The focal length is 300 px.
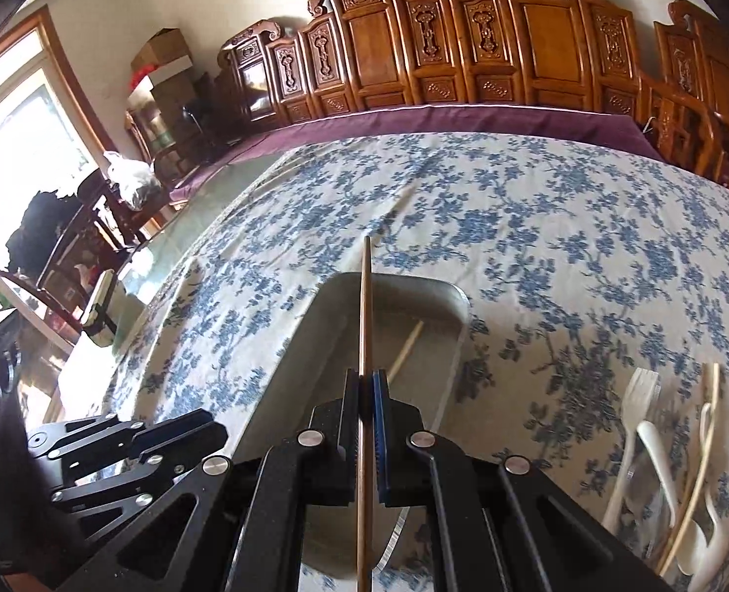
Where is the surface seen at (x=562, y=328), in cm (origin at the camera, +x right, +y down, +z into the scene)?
(16.7, 2.6, 21.6)

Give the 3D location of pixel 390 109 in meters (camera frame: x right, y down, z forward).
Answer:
(0.102, -0.742, 1.038)

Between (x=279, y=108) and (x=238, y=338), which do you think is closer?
(x=238, y=338)

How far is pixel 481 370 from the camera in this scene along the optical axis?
219 mm

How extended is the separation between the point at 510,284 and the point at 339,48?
1316 millimetres

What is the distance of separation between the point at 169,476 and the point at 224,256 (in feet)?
1.274

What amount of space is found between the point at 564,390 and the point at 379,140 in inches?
21.51

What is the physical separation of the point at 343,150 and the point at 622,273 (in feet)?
1.721

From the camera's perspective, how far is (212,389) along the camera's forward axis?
0.284 m

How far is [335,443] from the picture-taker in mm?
79

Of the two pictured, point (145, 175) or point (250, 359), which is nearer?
point (250, 359)

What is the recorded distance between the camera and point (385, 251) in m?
0.337

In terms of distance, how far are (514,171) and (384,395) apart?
1.323 ft

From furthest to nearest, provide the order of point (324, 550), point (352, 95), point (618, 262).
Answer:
point (352, 95) → point (618, 262) → point (324, 550)

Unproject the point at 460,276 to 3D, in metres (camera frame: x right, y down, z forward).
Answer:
(0.093, -0.019, 0.283)

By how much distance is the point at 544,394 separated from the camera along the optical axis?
19.0 centimetres

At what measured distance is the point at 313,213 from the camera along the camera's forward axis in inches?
17.23

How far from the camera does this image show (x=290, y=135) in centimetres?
119.1

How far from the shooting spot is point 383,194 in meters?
0.417

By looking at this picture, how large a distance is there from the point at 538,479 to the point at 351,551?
17.3 cm

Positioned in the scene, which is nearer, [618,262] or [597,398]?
[597,398]

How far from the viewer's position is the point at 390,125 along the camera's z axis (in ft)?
2.962

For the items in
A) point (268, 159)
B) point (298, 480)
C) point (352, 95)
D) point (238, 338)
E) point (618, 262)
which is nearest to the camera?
point (298, 480)
